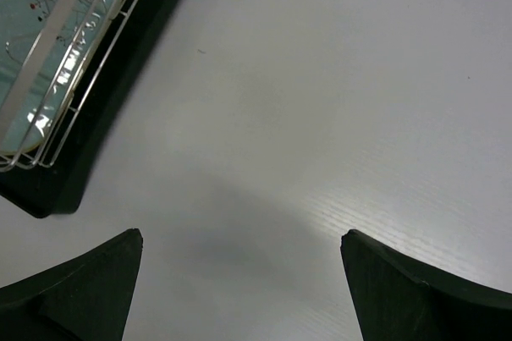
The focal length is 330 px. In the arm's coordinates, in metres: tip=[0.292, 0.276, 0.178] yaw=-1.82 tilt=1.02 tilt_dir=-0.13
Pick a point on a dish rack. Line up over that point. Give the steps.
Dish rack: at (33, 152)
Spot straight below the gripper: (279, 238)
Gap right in the image ≈ -0.231 m
Gap up in the image ≈ 0.085 m
Image right, in the arm's axes = (cos(yaw), sin(yaw)) = (cos(-1.82), sin(-1.82)) = (-0.247, -0.969)
Image up, in the arm's axes = (-sin(yaw), cos(yaw)) = (0.969, -0.247)
Move = gap right * image right + gap up * image up = -0.231 * (-0.247, -0.969) + 0.085 * (0.969, -0.247) = (0.139, 0.203) m
Goal = tip + move = (0.292, 0.276) + (0.139, 0.203) = (0.431, 0.479) m
Length of the move = sqrt(0.139^2 + 0.203^2) = 0.246 m
Lined up already (within 0.02 m)? 0.246 >= 0.02, so no
